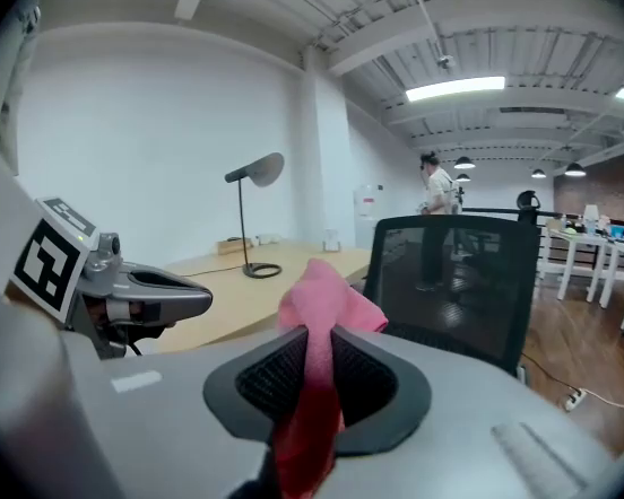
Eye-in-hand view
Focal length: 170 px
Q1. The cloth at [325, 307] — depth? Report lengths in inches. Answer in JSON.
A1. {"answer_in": 4.3}

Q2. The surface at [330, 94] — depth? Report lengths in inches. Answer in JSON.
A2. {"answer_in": 57.6}

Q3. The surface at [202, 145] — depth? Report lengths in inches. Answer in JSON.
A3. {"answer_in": 40.6}

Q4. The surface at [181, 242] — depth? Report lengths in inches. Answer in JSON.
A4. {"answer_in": 41.3}

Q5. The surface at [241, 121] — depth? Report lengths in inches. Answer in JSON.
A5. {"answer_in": 46.4}

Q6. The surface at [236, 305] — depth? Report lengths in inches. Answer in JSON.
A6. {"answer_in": 19.3}

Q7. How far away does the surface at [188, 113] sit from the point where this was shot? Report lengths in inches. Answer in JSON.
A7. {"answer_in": 35.1}

